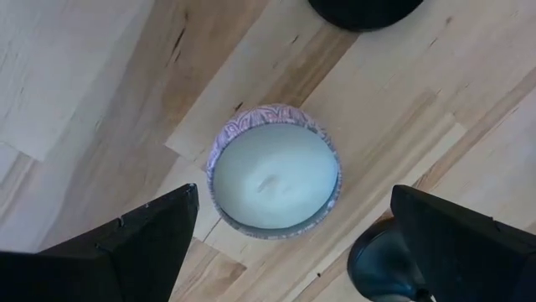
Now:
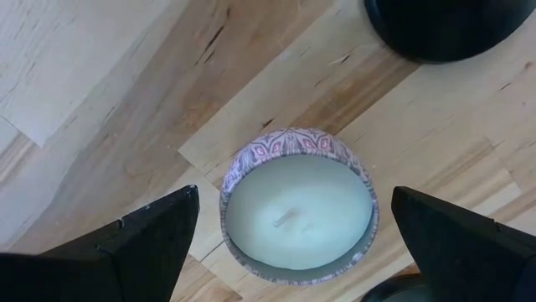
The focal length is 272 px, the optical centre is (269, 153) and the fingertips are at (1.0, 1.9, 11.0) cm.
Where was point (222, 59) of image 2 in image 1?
[188, 58]
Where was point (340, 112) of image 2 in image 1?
[300, 86]
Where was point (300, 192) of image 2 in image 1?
[274, 158]
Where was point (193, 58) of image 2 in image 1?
[163, 61]
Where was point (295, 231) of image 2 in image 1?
[277, 194]
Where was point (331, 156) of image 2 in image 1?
[290, 121]
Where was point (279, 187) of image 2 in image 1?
[255, 158]
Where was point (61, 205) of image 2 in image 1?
[70, 212]
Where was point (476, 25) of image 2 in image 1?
out of view
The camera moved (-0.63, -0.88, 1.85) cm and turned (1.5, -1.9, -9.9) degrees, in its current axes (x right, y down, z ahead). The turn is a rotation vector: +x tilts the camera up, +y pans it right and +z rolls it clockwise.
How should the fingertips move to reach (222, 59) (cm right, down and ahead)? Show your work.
In image 1: (188, 58)
Lens distortion: small
With the camera's turn undone = (188, 58) rotated by (-1.5, 1.9, 9.9) degrees = (215, 55)
Disparity in x = 215 - 222 = -7 px, too small to triangulate
Depth ~ 11.5 cm
Right of the camera = (x - centre x) * depth / focal length = (222 - 269) * 11.5 / 272 = -2.0 cm
Down from the camera = (y - centre y) * depth / focal length = (59 - 153) * 11.5 / 272 = -4.0 cm
From the fingertips = (right, down, depth) - fingertips = (-2.0, -4.0, 11.5) - (1.0, 1.9, 11.0) = (-3.0, -5.9, 0.5) cm
Would the fingertips close on that exact spot? no
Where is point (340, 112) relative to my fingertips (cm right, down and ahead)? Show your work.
In image 1: (300, 86)
Lens distortion: small
With the camera's turn undone = (300, 86) rotated by (-1.5, 1.9, 9.9) degrees = (319, 100)
Disparity in x = 319 - 340 = -21 px
Pixels from centre = 319 - 269 = 50 px
Depth = (focal length * move right - pixels from centre * move ahead) / disparity = (272 * (-0.63) - 50 * 1.85) / (-21) = (-171.36 - 92.5) / (-21) = -263.86 / (-21) = 12.6 cm
Right of the camera = (x - centre x) * depth / focal length = (340 - 269) * 12.6 / 272 = 3.3 cm
Down from the camera = (y - centre y) * depth / focal length = (112 - 153) * 12.6 / 272 = -1.9 cm
From the fingertips = (right, down, depth) - fingertips = (3.3, -1.9, 12.6) - (1.0, 1.9, 11.0) = (2.3, -3.8, 1.6) cm
Would the fingertips close on that exact spot? no
